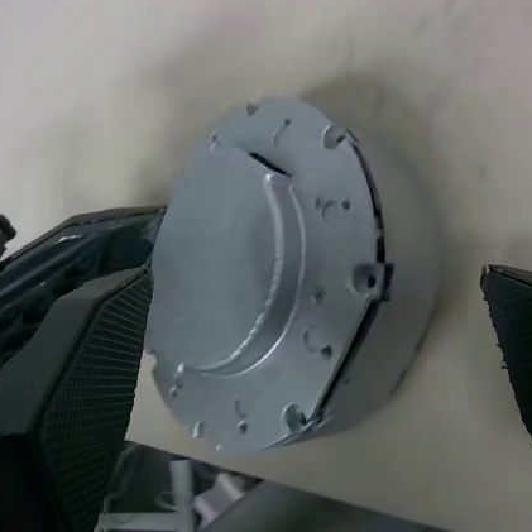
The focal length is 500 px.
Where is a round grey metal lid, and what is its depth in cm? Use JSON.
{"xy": [269, 269], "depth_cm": 11.4}
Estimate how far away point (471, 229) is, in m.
0.12
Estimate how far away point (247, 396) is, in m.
0.12
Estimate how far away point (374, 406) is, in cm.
12.7
